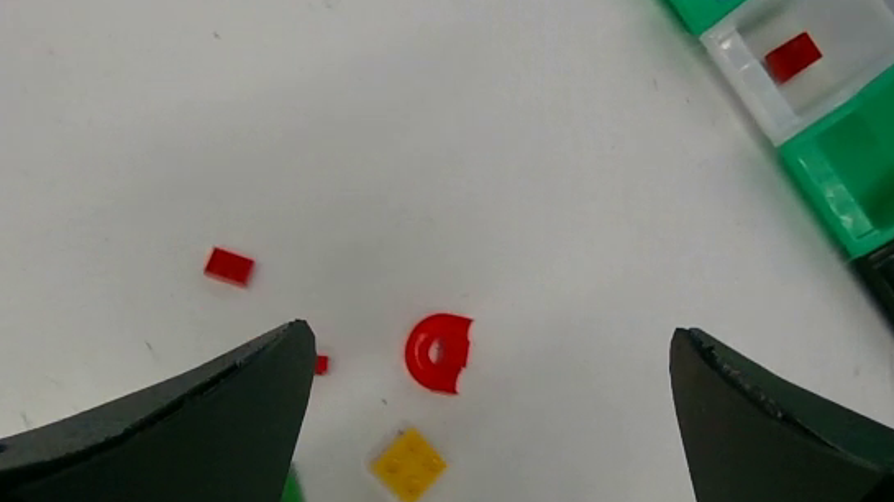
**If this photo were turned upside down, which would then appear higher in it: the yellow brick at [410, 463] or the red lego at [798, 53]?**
The yellow brick

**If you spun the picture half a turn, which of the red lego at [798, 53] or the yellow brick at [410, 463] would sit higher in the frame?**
The yellow brick

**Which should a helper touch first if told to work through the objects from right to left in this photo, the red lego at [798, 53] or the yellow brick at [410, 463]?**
The red lego

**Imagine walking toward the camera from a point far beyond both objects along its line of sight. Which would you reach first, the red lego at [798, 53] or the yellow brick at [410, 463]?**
The red lego

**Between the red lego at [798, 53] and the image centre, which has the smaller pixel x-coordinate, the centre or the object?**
The centre

